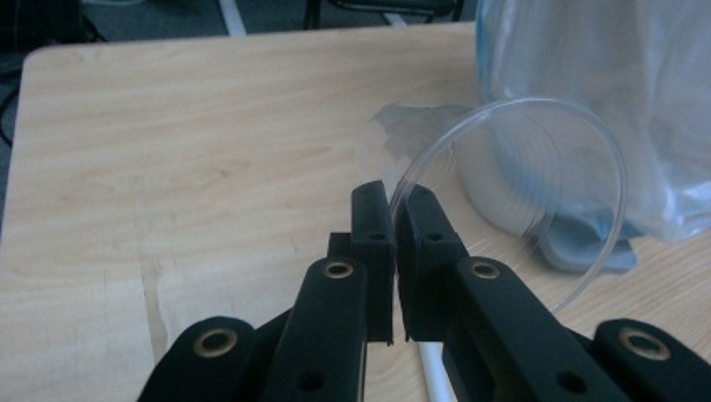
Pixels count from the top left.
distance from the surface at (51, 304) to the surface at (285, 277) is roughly 14 cm
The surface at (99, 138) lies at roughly 29 cm from the camera.
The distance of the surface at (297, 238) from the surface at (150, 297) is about 10 cm.
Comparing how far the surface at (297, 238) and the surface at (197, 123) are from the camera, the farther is the surface at (197, 123).
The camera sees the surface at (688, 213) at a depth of 21 cm.
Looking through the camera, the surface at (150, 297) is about 22 cm away.
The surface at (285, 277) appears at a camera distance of 24 cm.
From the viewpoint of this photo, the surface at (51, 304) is 21 cm away.
